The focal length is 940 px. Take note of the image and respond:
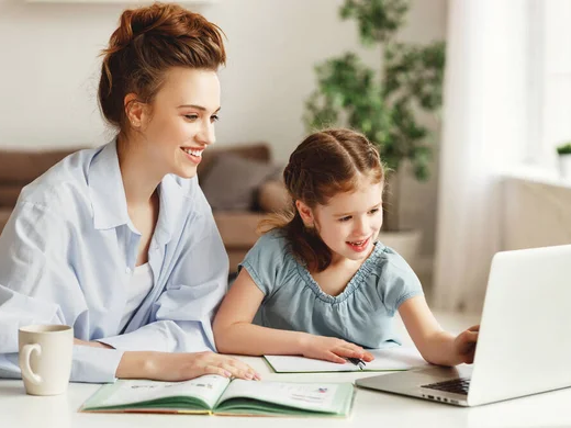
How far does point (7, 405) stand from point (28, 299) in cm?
21

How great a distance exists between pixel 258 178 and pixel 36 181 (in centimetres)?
379

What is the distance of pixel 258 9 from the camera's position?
5817 millimetres

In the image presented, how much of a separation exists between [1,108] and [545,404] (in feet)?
16.9

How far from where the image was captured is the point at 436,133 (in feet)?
19.5

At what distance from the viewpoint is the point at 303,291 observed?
1.65 m

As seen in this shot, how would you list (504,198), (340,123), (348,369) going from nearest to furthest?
(348,369)
(504,198)
(340,123)

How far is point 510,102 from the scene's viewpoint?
186 inches

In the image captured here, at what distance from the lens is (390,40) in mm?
5639

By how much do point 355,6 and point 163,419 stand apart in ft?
14.2

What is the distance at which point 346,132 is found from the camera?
1716 millimetres

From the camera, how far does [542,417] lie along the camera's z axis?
1.13m

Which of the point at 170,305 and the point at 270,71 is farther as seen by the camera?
the point at 270,71

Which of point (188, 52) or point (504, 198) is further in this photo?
point (504, 198)

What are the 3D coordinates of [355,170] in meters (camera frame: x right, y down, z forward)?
(0.12, -0.07, 1.61)

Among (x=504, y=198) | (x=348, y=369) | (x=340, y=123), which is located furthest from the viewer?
(x=340, y=123)

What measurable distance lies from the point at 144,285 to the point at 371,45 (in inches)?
152

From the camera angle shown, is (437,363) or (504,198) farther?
(504,198)

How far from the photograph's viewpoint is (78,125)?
5.84 m

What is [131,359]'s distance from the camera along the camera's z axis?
1316 millimetres

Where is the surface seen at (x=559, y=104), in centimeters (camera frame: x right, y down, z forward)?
(134, -53, 458)

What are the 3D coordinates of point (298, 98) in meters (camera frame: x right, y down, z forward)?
(0.08, -0.73, 5.92)

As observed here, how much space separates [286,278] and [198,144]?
1.00ft
